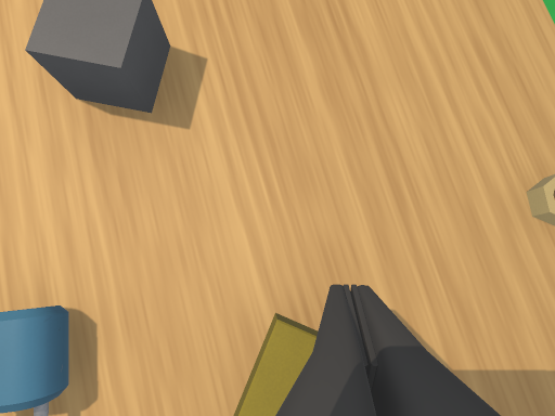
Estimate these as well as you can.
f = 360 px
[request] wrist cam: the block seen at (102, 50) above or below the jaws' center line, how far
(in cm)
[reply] up by 7.2 centimeters
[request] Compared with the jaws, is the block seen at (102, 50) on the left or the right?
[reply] left
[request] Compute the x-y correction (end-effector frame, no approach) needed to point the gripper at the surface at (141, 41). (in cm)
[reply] left by 7.7 centimeters, up by 7.4 centimeters
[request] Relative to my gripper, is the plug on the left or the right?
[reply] left
